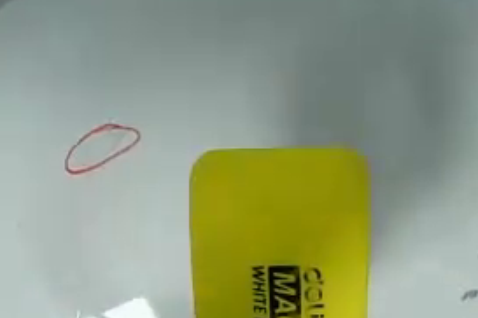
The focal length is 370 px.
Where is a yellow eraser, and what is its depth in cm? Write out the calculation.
Position in the image: (279, 214)
Opposite edges: (196, 317), (365, 317)
Size in the image = 365 - 196 = 169 px
True size ~ 4.3 cm
Depth = focal length * true size / size in the image = 370 * 4.3 / 169 = 9.4 cm
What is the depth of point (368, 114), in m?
0.213
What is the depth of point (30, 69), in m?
0.191
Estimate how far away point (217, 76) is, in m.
0.204
